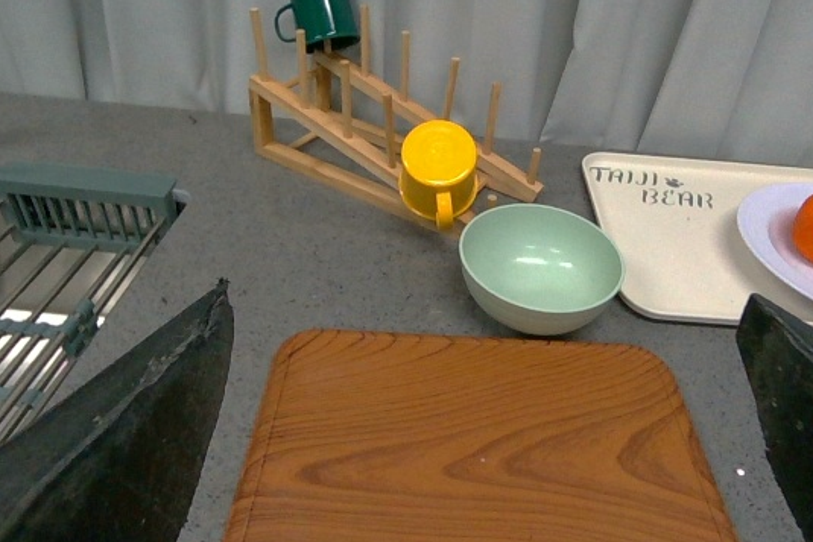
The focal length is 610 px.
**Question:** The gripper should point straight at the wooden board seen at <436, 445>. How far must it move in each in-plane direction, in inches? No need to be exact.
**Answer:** left: 0 and down: 11

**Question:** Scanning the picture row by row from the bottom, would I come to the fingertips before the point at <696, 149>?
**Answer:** yes

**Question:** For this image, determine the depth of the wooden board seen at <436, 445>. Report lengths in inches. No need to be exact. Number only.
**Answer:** 16

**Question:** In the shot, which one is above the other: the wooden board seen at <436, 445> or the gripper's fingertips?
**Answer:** the gripper's fingertips

